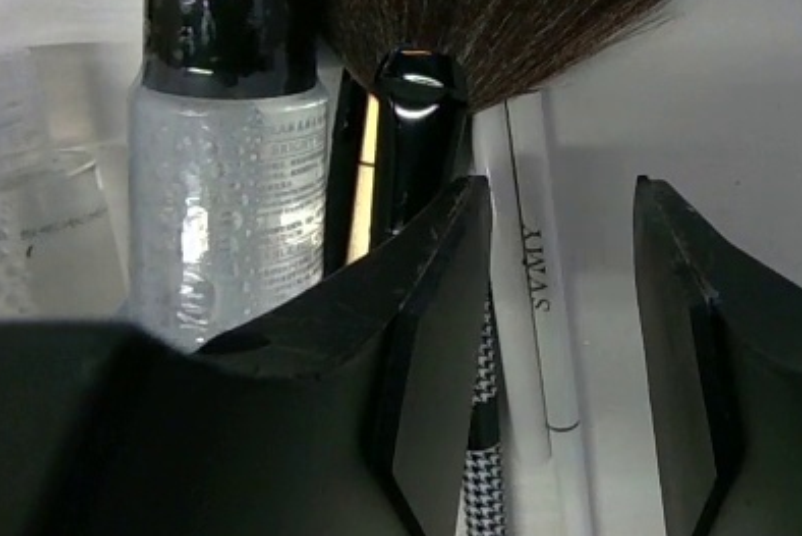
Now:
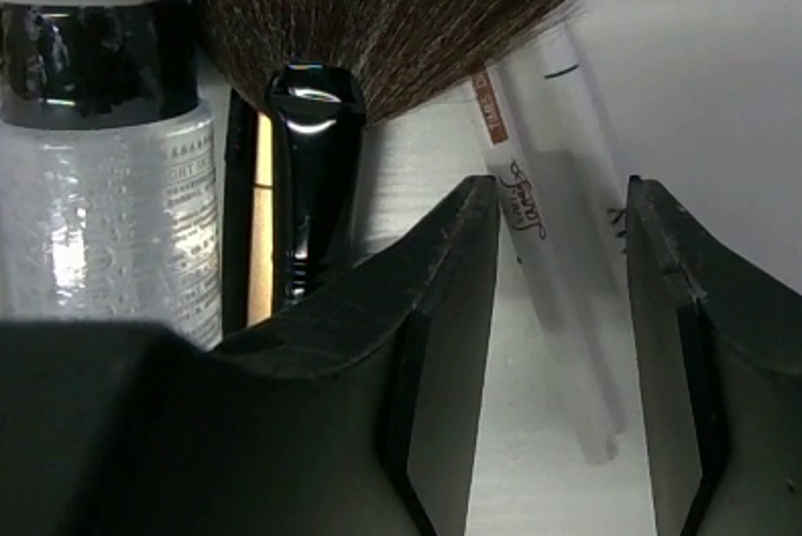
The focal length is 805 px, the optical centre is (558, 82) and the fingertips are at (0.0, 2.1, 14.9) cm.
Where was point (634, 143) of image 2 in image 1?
[719, 143]
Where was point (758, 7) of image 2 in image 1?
out of view
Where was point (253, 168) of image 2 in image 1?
[359, 146]
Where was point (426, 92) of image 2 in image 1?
[525, 82]
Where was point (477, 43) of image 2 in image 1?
[575, 37]
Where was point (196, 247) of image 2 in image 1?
[310, 216]
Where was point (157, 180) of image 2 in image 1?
[282, 150]
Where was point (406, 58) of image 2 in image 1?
[509, 48]
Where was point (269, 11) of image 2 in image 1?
out of view
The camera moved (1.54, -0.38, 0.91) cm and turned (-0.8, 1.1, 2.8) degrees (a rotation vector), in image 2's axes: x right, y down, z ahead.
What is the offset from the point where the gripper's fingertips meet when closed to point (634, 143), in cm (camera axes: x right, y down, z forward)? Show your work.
Same point in image 1: (719, 143)
Lens distortion: small
Without the rotation = (719, 143) rotated by (0.8, -1.1, -2.8) degrees = (705, 124)
Parallax in x = 705 - 634 = 71 px
Pixels from centre = 705 - 558 = 147 px
Depth = (focal length * move right - pixels from centre * move ahead) / parallax = (805 * 1.54 - 147 * 0.91) / 71 = (1239.7 - 133.77) / 71 = 1105.93 / 71 = 15.6 cm
Right of the camera = (x - centre x) * depth / focal length = (634 - 558) * 15.6 / 805 = 1.5 cm
Down from the camera = (y - centre y) * depth / focal length = (143 - 82) * 15.6 / 805 = 1.2 cm
From the fingertips = (right, down, depth) - fingertips = (1.5, 1.2, 15.6) - (0.0, 2.1, 14.9) = (1.5, -0.9, 0.7) cm
Is that point where the fingertips would close? maybe
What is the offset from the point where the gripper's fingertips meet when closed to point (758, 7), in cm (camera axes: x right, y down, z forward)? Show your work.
Same point in image 1: out of view, so can't triangulate
Depth by eye: about 14.9 cm
Right of the camera = (x - centre x) * depth / focal length = (758 - 558) * 14.9 / 805 = 3.7 cm
Down from the camera = (y - centre y) * depth / focal length = (7 - 82) * 14.9 / 805 = -1.4 cm
From the fingertips = (right, down, depth) - fingertips = (3.7, -1.4, 14.9) - (0.0, 2.1, 14.9) = (3.7, -3.5, 0.0) cm
Is that point where the fingertips would close? no
